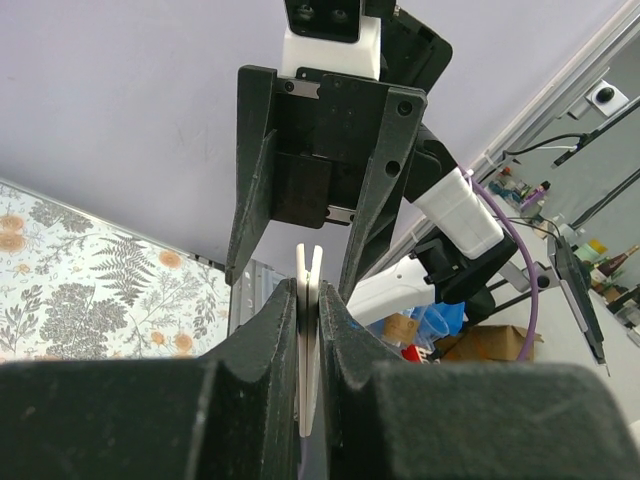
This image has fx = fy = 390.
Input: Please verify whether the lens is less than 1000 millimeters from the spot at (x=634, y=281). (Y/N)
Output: N
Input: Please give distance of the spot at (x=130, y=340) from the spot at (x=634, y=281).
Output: 2587 millimeters
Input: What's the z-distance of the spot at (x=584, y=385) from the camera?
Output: 32 millimeters
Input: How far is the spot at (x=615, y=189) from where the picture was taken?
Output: 2490 millimeters
